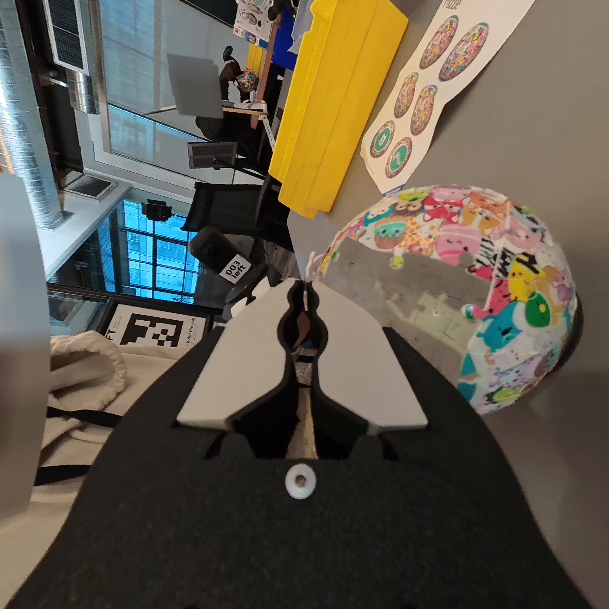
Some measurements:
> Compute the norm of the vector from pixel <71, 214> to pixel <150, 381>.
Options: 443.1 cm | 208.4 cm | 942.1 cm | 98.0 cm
443.1 cm
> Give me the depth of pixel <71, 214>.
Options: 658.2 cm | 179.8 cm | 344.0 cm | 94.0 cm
344.0 cm
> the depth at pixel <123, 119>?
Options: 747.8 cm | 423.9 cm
423.9 cm
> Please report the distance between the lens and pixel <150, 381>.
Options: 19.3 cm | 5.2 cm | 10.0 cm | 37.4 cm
37.4 cm
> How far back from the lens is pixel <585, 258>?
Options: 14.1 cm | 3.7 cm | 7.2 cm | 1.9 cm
14.1 cm
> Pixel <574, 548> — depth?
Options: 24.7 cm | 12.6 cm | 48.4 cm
12.6 cm
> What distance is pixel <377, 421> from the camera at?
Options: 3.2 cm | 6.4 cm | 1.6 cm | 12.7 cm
6.4 cm
